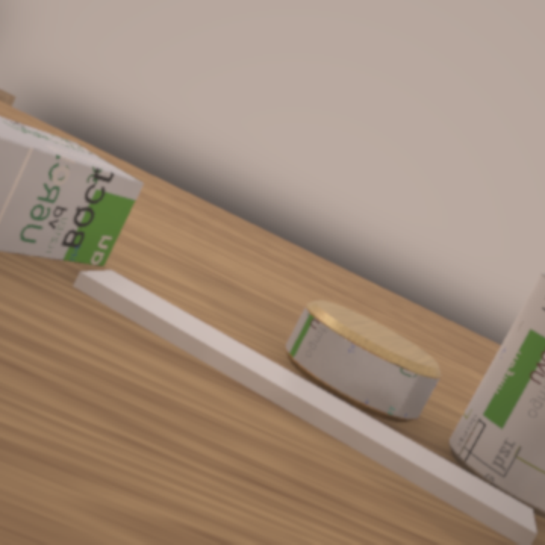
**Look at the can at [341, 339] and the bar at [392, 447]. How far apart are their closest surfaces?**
3cm

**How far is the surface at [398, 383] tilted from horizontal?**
90 deg

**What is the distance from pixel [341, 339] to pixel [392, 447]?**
8cm

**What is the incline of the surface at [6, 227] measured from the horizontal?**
90 deg

